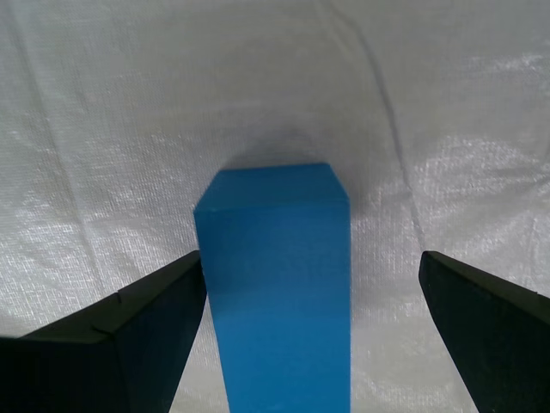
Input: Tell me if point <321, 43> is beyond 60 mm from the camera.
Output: Yes
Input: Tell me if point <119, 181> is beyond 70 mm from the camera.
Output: Yes
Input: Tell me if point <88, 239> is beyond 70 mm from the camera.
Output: Yes
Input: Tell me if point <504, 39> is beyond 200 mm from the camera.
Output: No
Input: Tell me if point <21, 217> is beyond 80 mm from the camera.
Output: Yes
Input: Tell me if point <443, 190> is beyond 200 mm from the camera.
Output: No
